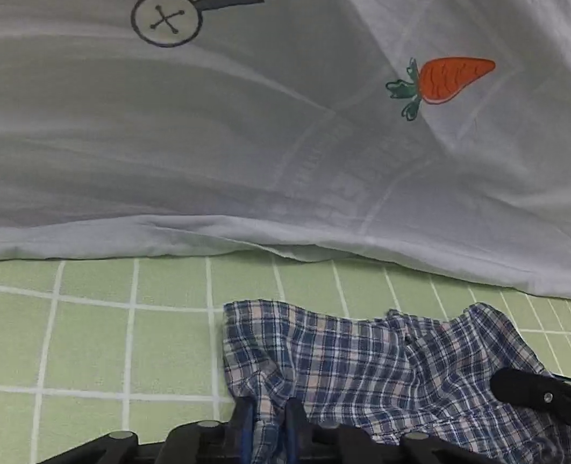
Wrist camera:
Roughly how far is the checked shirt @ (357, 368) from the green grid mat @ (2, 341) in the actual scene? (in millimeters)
181
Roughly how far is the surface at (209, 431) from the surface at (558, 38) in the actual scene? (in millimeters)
251
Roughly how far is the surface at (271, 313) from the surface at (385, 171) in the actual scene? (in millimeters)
97
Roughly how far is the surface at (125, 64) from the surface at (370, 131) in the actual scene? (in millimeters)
117
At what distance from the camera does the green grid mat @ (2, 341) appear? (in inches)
6.3
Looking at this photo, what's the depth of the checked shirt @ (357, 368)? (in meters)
0.183
